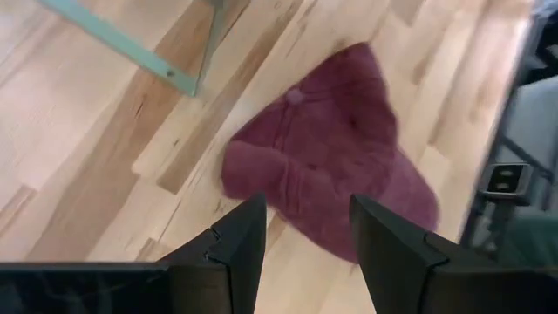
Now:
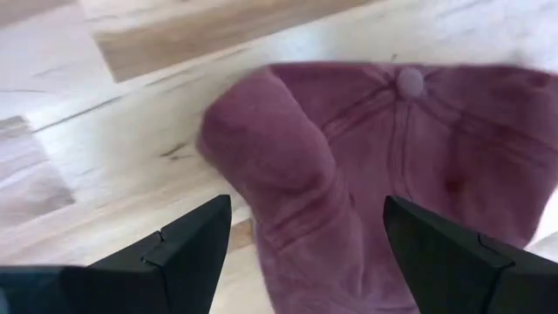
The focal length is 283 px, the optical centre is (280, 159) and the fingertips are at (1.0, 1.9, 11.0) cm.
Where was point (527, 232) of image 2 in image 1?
[393, 120]
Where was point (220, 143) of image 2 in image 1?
[235, 184]
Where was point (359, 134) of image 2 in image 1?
[292, 135]
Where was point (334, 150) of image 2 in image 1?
[286, 151]
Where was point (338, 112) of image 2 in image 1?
[275, 134]
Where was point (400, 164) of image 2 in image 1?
[321, 133]
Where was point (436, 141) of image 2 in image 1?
[330, 109]
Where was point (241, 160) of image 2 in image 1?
[248, 183]
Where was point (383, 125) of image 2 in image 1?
[299, 123]
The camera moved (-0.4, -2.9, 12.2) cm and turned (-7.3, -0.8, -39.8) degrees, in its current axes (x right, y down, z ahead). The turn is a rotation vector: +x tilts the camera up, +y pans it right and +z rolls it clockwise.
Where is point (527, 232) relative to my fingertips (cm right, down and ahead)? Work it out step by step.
Match in image 1: (393, 120)
Lens distortion: small
Without the rotation = (393, 120) rotated by (7.3, 0.8, 39.8) degrees = (409, 170)
Parallax in x = 409 - 527 = -118 px
Pixels from centre = 409 - 280 = 129 px
Depth = (focal length × move right - pixels from centre × move ahead) / parallax = (283 × (-0.4) - 129 × 12.2) / (-118) = (-113.2 - 1573.8) / (-118) = -1687 / (-118) = 14.3 cm
Right of the camera ≈ 12.7 cm
Down from the camera ≈ 3.7 cm
Offset = (right, down, depth) - fingertips = (12.7, 3.7, 14.3) - (1.0, 1.9, 11.0) = (11.7, 1.8, 3.3) cm
Would closing now pinch that exact spot? no
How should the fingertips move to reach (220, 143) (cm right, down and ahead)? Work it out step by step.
Match in image 1: (235, 184)
Lens distortion: small
Without the rotation = (235, 184) rotated by (7.3, 0.8, 39.8) degrees = (245, 117)
Parallax in y = 117 - 143 = -26 px
Pixels from centre = 117 - 159 = -42 px
Depth = (focal length × move down - pixels from centre × move ahead) / parallax = (283 × (-2.9) - (-42) × 12.2) / (-26) = (-820.7 - (-512.4)) / (-26) = -308.3 / (-26) = 11.9 cm
Right of the camera = (x - centre x) × depth / focal length = (220 - 280) × 11.9 / 283 = -2.5 cm
Down from the camera = (y - centre y) × depth / focal length = (143 - 159) × 11.9 / 283 = -0.7 cm
Offset = (right, down, depth) - fingertips = (-2.5, -0.7, 11.9) - (1.0, 1.9, 11.0) = (-3.5, -2.6, 0.9) cm
Would closing now pinch that exact spot? no
